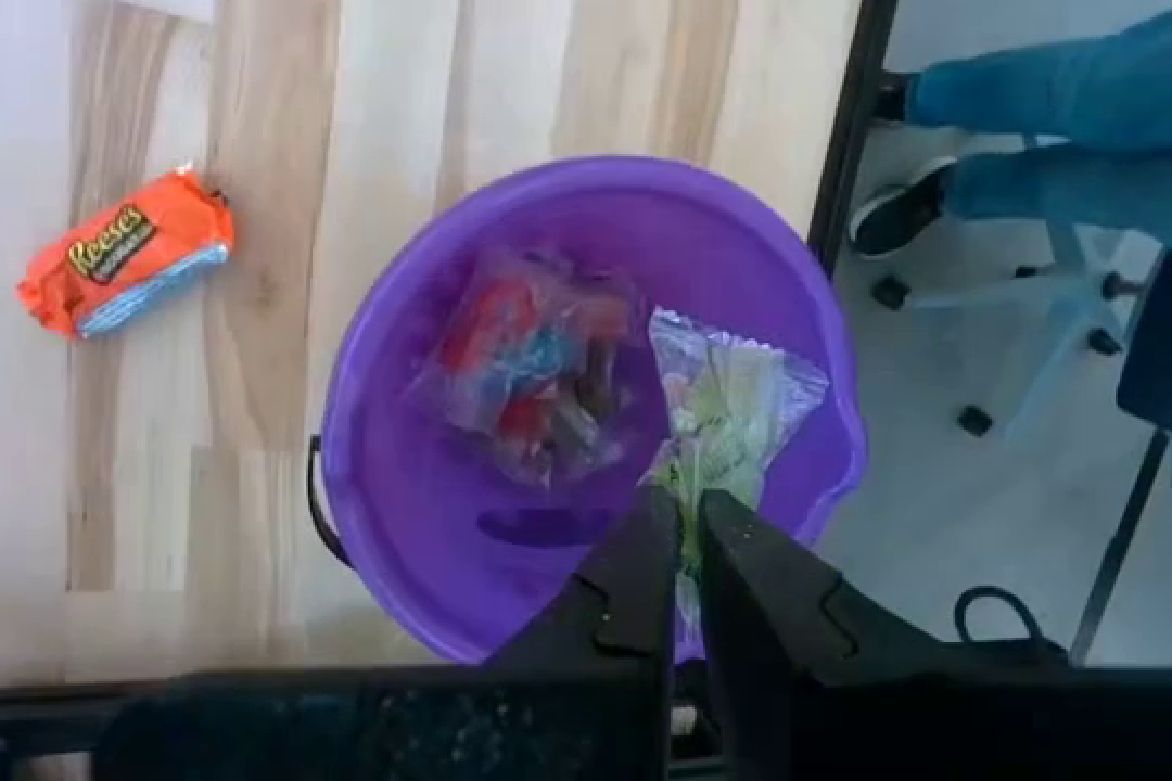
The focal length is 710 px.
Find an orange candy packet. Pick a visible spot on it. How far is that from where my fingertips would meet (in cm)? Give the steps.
Where the fingertips would meet: at (687, 519), depth ≈ 11.0 cm
Orange candy packet: at (131, 257), depth ≈ 25.8 cm
Forward = object depth − fingertip depth = 25.8 − 11.0 = 14.8 cm
Right of the fingertips ≈ -19.2 cm
Down from the fingertips ≈ -7.1 cm
Distance = √(forward² + right² + down²) = √(14.8² + (-19.2)² + (-7.1)²) = 25.3 cm
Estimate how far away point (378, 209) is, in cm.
29.6
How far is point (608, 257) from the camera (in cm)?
28.3
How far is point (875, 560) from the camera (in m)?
1.578
